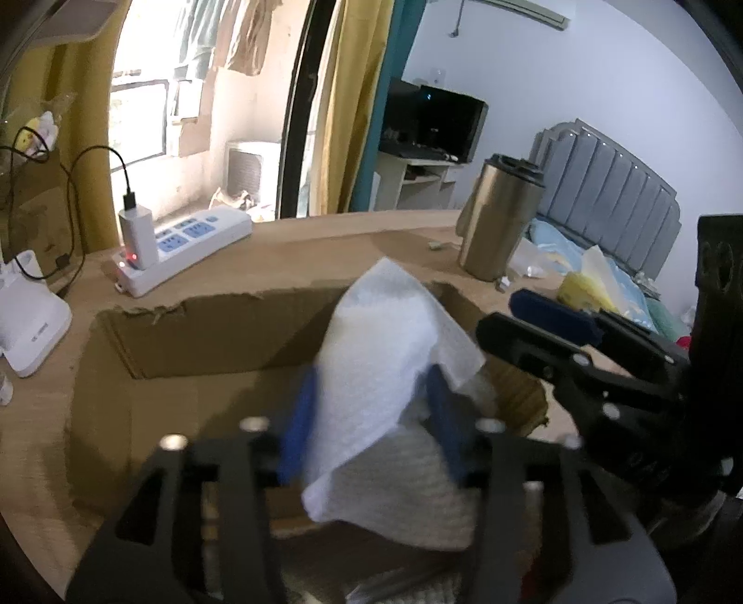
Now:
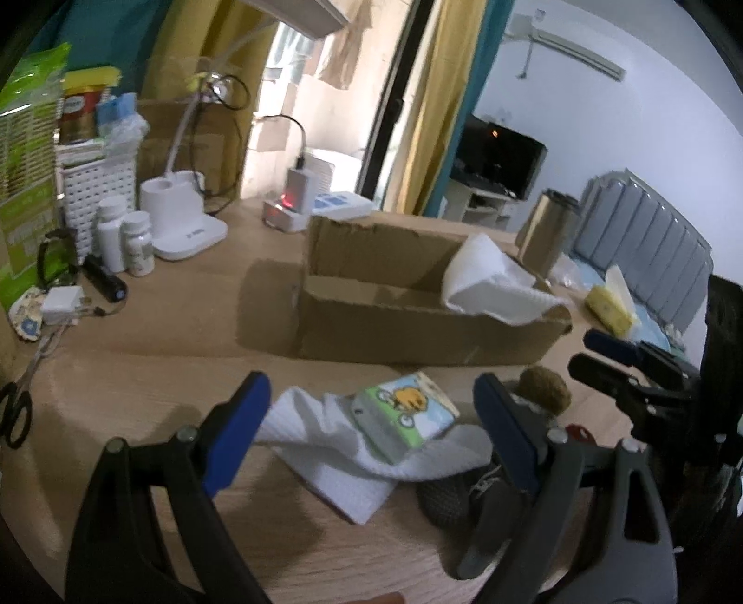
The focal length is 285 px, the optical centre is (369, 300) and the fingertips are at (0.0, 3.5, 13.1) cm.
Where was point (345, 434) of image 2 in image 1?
out of view
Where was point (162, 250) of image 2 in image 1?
[14, 368]
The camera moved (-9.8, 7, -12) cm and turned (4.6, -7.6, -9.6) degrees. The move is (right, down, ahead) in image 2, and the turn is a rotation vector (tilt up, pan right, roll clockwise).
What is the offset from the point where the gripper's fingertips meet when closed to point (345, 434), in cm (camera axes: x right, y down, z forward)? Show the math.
Match in image 1: out of view, so can't triangulate
Depth ≈ 14.1 cm
Right of the camera ≈ -1.3 cm
Down from the camera ≈ 7.2 cm
Offset = (right, down, depth) - fingertips = (-1.3, 7.2, 14.1) - (0.0, 3.5, 13.1) = (-1.3, 3.7, 1.0) cm
Is that point where the fingertips would close? no
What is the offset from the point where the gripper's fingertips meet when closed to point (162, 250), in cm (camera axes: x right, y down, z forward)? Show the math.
Match in image 1: (14, 368)
Lens distortion: too large to triangulate
Depth ≈ 24.6 cm
Right of the camera ≈ -22.4 cm
Down from the camera ≈ -5.4 cm
Offset = (right, down, depth) - fingertips = (-22.4, -5.4, 24.6) - (0.0, 3.5, 13.1) = (-22.4, -8.9, 11.5) cm
Is that point where the fingertips would close? no
